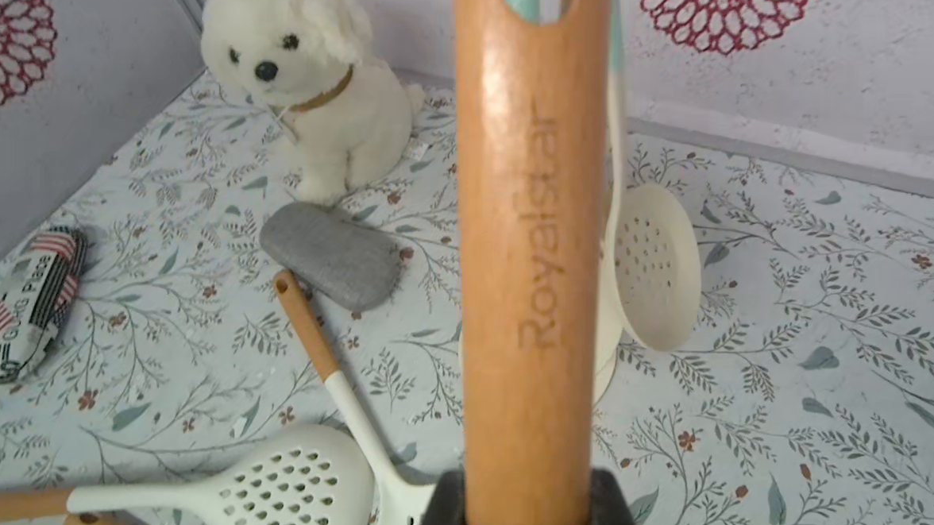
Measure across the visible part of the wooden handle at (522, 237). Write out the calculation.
Actual span ~ 1.7 cm
Edges: (461, 237), (599, 237)
Apparent span = 599 - 461 = 138 px
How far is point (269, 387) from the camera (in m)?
0.478
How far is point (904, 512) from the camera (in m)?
0.376
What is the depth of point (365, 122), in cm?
57.3
